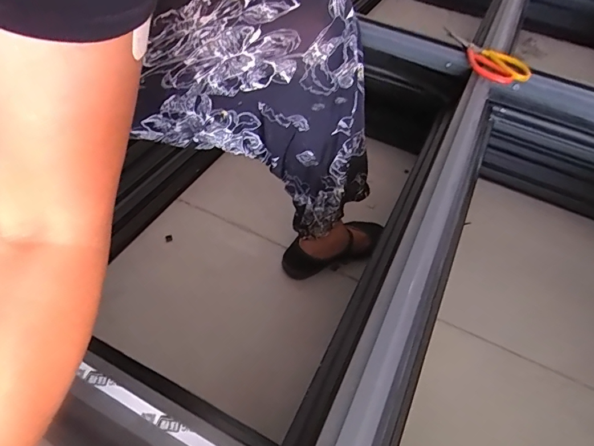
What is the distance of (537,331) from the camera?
2.614ft

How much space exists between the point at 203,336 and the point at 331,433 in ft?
1.550

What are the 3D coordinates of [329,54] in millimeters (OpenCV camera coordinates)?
(40, -208, 504)

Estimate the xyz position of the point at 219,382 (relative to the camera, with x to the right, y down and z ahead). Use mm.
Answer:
(-130, 265, 681)

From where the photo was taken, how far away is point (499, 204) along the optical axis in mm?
1014

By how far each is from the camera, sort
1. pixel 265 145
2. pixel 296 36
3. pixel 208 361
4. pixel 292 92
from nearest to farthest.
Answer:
pixel 296 36 → pixel 292 92 → pixel 265 145 → pixel 208 361

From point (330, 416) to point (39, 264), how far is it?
22.7 centimetres

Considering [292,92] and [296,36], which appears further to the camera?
[292,92]

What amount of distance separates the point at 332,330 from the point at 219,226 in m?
0.347

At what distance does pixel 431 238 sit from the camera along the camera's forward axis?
1.472ft

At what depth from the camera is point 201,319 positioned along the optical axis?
0.755 metres

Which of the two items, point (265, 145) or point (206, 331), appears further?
point (206, 331)

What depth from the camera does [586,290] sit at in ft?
2.840

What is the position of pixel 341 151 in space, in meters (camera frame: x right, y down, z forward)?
(0.068, -0.109, 0.621)

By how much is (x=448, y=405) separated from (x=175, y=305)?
51.4cm

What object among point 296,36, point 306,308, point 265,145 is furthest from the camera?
point 306,308

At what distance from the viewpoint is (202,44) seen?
0.448m

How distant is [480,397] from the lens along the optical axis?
0.711 metres

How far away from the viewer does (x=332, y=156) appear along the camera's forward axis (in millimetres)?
627

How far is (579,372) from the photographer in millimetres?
743

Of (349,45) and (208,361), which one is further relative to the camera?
(208,361)

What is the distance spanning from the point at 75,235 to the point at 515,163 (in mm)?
1115

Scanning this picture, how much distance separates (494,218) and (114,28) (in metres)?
1.006
